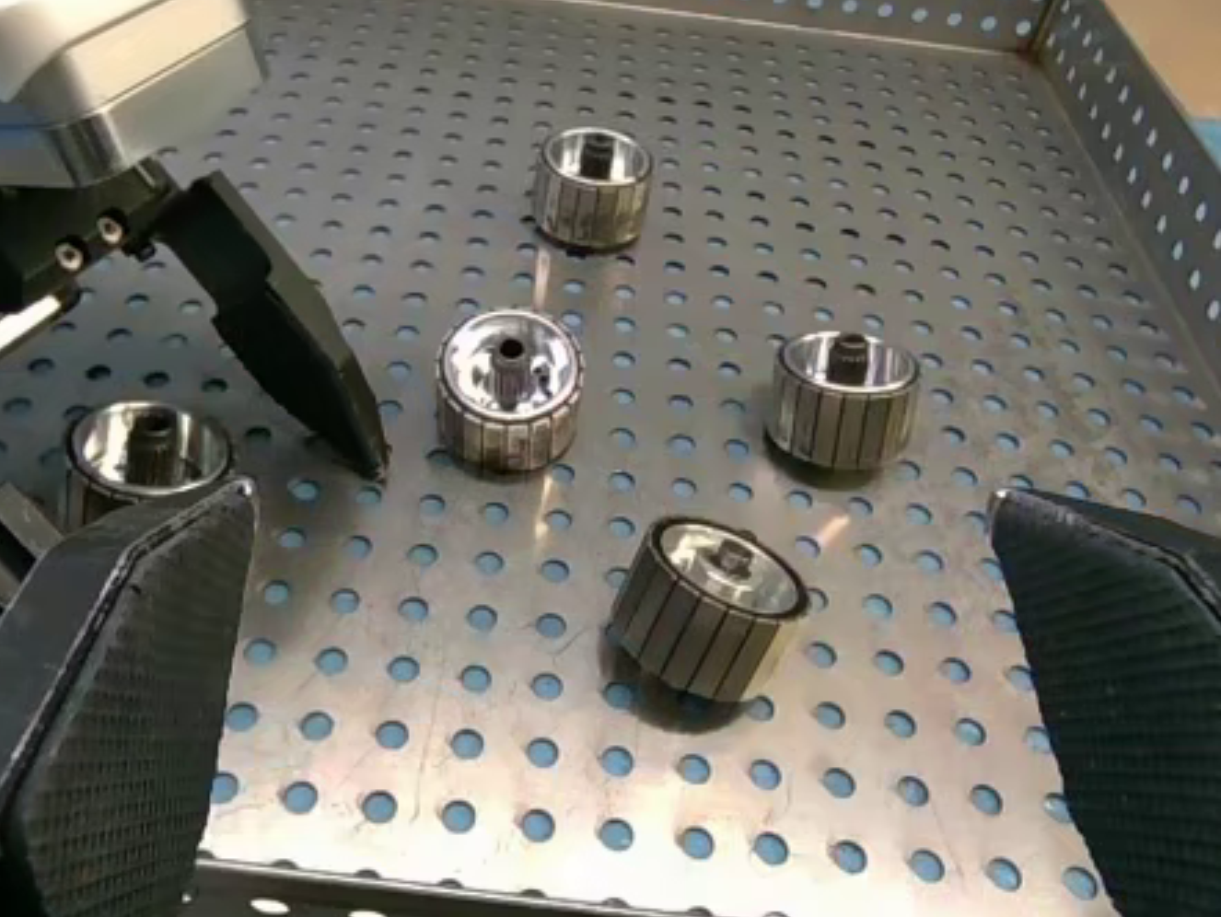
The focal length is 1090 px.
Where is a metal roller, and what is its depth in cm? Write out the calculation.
Pixel: (708, 606)
Opposite edges: (632, 567), (781, 652)
Apparent span = sqrt((781 - 632)**2 + (652 - 567)**2) = 172 px
True span ~ 3.3 cm
Depth = focal length * true span / apparent span = 1090 * 3.3 / 172 = 20.9 cm
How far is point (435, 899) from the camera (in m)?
0.171
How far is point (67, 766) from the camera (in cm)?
6.4
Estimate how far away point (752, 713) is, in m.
0.223
